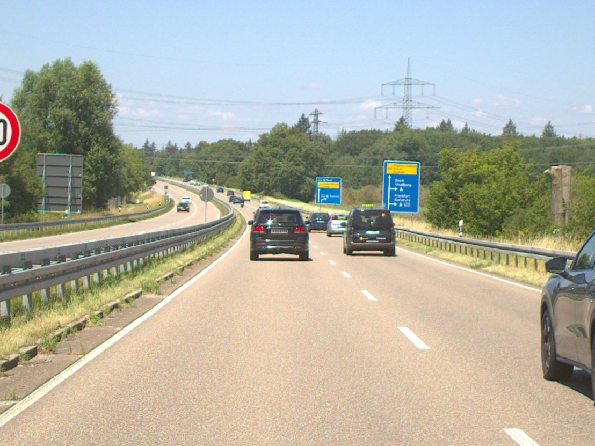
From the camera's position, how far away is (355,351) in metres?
20.2

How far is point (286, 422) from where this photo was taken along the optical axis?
44.1ft

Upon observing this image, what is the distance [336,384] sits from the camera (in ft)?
53.8

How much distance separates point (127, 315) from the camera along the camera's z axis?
26816 millimetres

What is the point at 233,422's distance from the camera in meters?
13.5

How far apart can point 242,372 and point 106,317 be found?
7615 millimetres

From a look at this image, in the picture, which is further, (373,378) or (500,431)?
(373,378)

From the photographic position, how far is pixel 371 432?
42.1 feet

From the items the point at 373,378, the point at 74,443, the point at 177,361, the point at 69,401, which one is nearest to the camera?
the point at 74,443

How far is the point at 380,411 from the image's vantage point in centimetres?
1417

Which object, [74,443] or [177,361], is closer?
[74,443]

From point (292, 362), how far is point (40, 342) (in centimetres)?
277

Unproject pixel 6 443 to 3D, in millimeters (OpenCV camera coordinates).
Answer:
(-1928, 1452, 12182)

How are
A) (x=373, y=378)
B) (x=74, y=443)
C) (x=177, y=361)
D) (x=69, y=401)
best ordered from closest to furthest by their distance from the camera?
(x=74, y=443)
(x=69, y=401)
(x=373, y=378)
(x=177, y=361)

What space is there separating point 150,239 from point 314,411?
30291 mm

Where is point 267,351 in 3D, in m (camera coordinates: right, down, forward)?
(-0.33, 1.40, 20.14)

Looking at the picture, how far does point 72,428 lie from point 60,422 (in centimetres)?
47

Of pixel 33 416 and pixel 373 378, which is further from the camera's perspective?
pixel 373 378

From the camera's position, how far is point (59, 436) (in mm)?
12527

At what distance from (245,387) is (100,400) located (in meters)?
1.66

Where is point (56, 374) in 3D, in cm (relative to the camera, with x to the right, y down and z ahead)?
(-227, 142, 1738)

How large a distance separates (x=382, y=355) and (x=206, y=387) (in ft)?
13.0

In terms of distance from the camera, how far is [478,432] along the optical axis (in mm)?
12836
